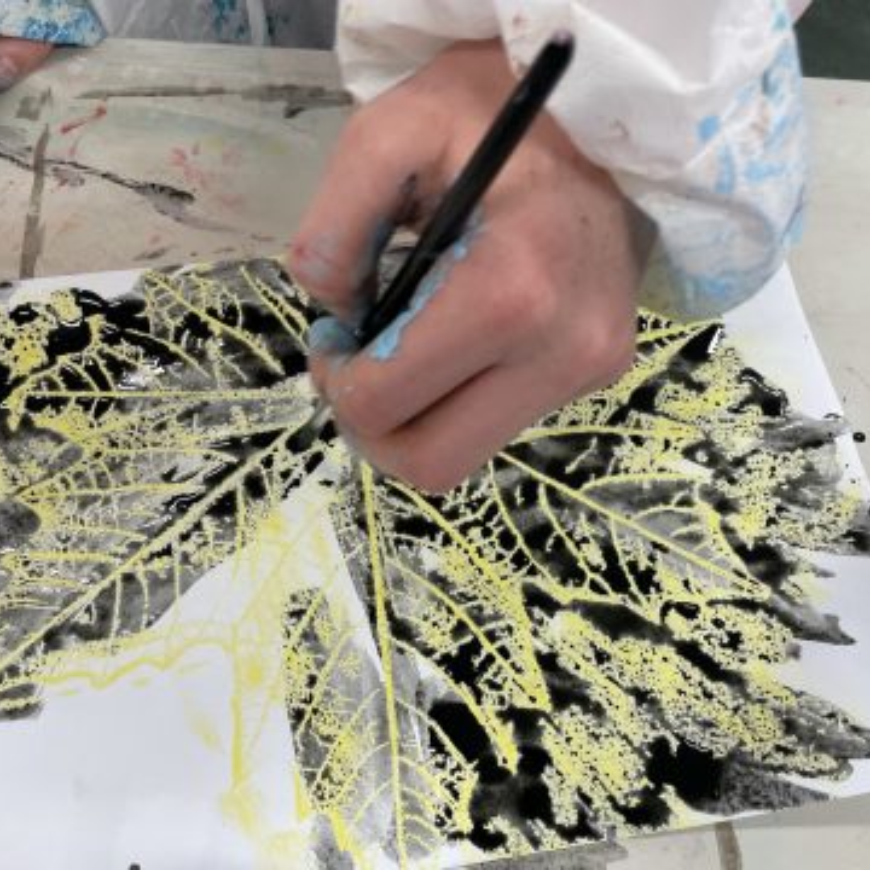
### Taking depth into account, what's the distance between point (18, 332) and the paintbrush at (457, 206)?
Around 0.246 m.

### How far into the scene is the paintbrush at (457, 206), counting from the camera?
Roughly 0.379 m from the viewpoint.

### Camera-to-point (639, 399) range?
Somewhere near 0.565 m.

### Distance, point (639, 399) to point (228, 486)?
It's about 0.161 m.

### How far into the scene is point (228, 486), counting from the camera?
It's 0.540 m away.

